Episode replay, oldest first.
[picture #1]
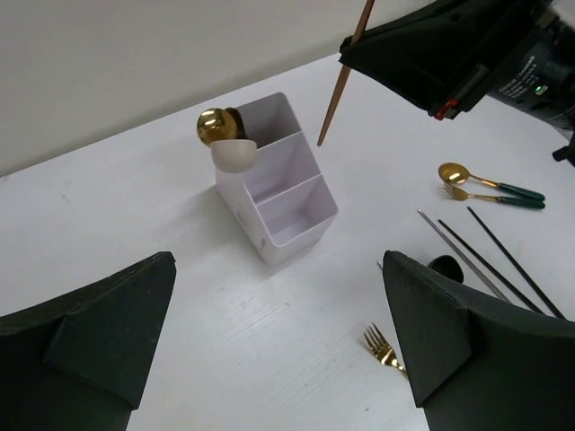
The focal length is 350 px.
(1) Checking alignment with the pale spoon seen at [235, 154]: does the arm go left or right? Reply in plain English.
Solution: Left, judging by the image.
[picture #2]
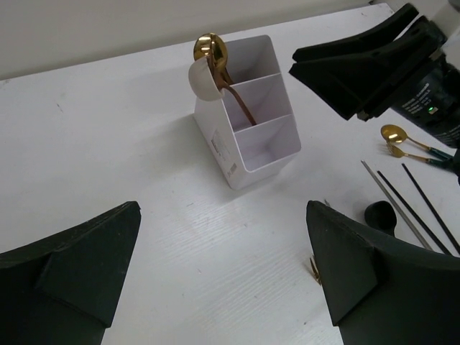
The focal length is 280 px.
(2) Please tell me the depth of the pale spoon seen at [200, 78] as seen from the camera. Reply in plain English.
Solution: That's 29.4 centimetres.
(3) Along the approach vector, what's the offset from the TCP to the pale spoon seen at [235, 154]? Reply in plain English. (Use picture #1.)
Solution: Around 17.6 centimetres forward.
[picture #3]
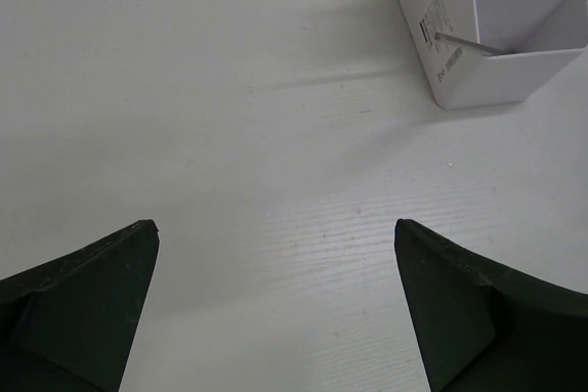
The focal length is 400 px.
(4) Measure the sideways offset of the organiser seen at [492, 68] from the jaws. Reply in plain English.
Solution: 15.6 centimetres to the right.
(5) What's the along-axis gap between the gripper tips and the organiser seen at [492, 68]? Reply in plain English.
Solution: Around 16.9 centimetres forward.
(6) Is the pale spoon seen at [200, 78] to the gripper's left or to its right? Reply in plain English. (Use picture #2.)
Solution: Left, that's it.
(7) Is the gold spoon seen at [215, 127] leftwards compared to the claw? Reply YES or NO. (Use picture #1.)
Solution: YES
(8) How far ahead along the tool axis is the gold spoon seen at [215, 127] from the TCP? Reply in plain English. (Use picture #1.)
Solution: 20.8 centimetres more.
